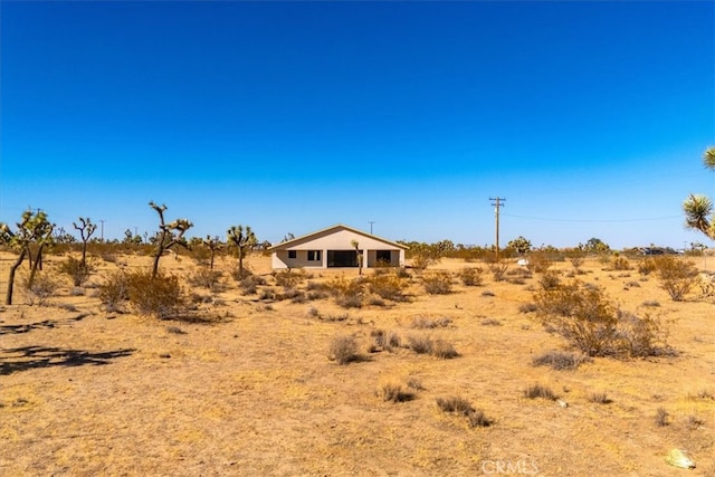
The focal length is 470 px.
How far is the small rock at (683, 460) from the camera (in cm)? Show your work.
Endpoints: (667, 455), (695, 466)
True size ≈ 34.6 cm
Size in the image = sqrt((695 - 667)^2 + (466 - 455)^2) = 30 px
Depth = focal length * true size / size in the image = 470 * 34.6 / 30 = 542.1 cm
